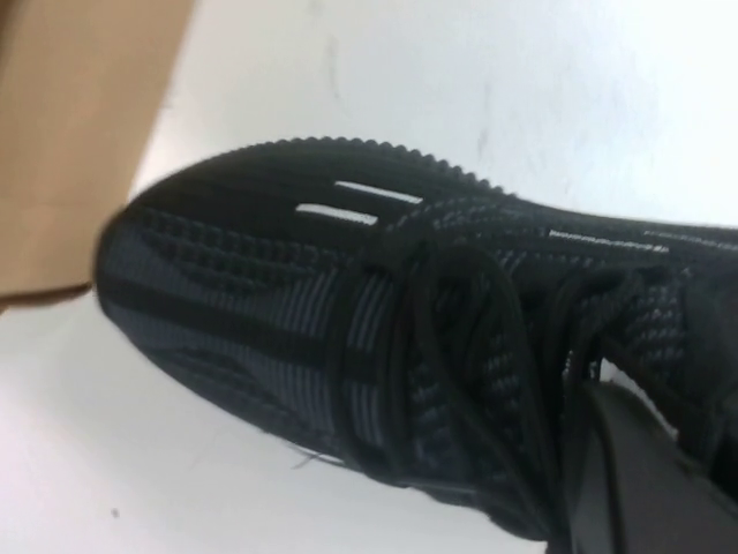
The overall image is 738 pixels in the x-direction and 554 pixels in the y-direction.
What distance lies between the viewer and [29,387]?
1.081 ft

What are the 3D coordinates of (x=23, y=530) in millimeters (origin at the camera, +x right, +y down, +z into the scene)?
(-163, 117, 336)

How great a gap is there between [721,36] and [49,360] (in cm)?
32.8

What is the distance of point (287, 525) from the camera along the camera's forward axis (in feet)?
1.074

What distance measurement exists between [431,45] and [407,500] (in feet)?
0.666

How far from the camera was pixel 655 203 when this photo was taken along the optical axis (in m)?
0.299

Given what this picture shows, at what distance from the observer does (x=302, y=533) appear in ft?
1.074

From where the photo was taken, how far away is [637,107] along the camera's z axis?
0.295 metres

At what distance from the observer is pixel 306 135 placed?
0.305 metres

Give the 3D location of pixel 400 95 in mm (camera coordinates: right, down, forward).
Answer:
(16, -83, 301)

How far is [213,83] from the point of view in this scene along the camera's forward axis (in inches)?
12.06

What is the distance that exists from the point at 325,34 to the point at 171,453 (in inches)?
7.98

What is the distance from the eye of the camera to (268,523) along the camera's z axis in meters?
0.328

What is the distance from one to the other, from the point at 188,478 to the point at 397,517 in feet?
0.326

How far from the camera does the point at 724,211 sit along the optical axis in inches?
11.67

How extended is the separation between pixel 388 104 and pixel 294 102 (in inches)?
1.61

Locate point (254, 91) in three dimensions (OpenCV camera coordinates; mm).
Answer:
(-48, -85, 305)
